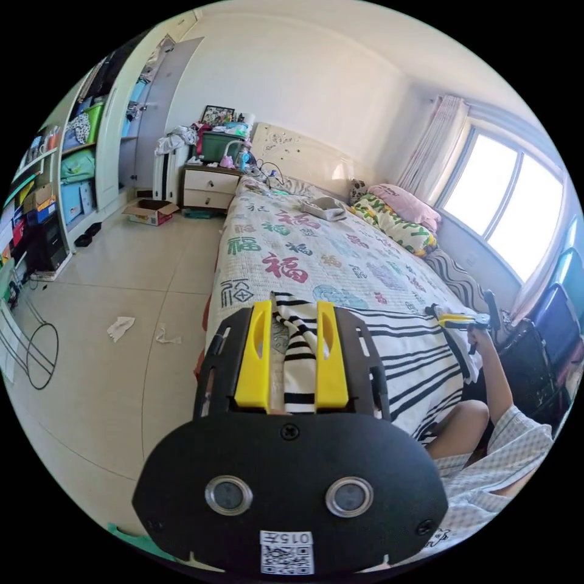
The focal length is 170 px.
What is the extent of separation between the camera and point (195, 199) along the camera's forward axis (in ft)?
4.12

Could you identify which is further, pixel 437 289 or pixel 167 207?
pixel 167 207

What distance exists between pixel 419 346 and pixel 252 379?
44.4 centimetres

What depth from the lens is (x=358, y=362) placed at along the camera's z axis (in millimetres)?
76

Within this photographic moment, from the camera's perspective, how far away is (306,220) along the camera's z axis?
2.491 ft

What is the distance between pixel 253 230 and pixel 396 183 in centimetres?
236.4

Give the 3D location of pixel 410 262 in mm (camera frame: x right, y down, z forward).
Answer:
(757, -232, 953)

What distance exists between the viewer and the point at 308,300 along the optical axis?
1.162ft

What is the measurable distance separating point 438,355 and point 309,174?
2.17 metres

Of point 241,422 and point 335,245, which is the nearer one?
point 241,422

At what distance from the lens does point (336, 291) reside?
41.9 centimetres

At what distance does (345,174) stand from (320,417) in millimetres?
2524

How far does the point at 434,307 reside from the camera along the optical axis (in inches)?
19.98

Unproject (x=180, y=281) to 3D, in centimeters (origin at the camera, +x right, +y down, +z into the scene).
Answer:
(-63.8, -9.0, 82.9)

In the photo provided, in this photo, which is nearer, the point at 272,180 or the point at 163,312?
the point at 163,312

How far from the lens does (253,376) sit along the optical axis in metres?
0.07

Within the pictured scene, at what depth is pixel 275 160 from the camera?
1.53 m

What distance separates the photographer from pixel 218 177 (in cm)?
117.4

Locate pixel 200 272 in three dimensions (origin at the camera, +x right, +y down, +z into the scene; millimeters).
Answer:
(-566, -150, 924)

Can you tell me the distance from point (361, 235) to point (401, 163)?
2.00 metres

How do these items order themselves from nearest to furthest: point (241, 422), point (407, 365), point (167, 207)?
point (241, 422) → point (407, 365) → point (167, 207)

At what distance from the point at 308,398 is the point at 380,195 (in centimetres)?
206.1

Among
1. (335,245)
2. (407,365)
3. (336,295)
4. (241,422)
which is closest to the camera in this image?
(241,422)
